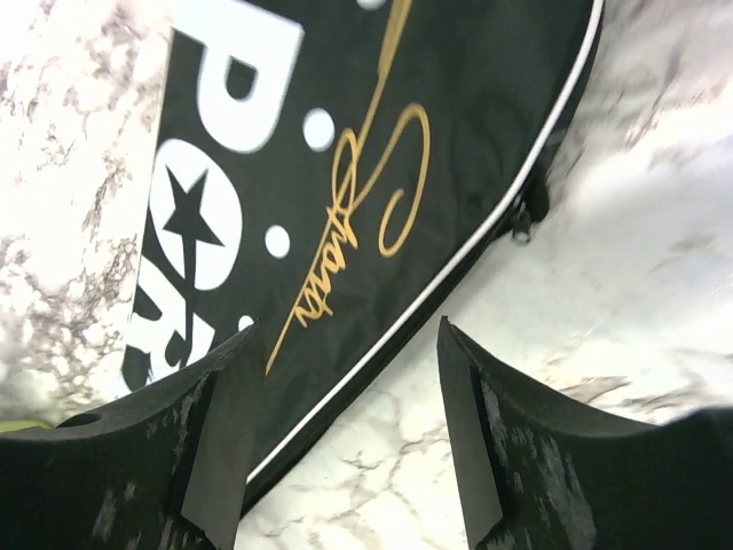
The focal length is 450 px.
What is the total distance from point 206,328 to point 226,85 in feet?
0.509

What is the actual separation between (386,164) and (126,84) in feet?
0.820

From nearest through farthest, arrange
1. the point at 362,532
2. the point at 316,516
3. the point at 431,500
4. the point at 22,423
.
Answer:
the point at 431,500, the point at 362,532, the point at 316,516, the point at 22,423

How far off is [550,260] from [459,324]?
0.190 feet

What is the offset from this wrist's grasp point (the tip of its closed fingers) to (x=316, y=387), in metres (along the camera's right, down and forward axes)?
(-0.024, 0.043, 0.108)

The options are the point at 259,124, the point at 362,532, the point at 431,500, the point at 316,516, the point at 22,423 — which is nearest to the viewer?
the point at 259,124

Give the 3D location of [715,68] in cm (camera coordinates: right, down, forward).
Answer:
(13.0, -7.9, 16.8)

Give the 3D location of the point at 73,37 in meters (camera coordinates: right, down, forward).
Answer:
(-0.243, -0.197, 0.365)

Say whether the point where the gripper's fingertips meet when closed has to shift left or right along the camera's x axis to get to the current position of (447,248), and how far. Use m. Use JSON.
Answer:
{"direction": "right", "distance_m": 0.042}

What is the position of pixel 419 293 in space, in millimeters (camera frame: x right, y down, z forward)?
(24, 8, 213)

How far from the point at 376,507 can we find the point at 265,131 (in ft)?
0.809

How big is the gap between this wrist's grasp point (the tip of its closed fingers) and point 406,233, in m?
0.082

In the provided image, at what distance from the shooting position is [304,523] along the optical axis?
0.336 meters

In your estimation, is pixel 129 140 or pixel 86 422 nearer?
pixel 86 422

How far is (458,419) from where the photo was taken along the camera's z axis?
0.381ft

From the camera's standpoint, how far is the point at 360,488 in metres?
0.301

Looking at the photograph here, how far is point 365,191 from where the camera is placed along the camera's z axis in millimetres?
225

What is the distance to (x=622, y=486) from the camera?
47 millimetres

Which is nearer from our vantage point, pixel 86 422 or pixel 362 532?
pixel 86 422

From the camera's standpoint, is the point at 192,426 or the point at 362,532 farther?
the point at 362,532

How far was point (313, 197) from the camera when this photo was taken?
0.240m

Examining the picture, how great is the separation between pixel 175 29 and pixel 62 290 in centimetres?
31.0

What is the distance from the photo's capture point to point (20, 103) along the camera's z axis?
0.427m

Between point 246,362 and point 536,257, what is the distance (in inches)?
5.87

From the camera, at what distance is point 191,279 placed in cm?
30.5

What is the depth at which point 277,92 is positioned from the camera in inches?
9.52

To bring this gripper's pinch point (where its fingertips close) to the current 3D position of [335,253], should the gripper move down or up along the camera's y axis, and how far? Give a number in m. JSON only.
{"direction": "up", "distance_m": 0.032}
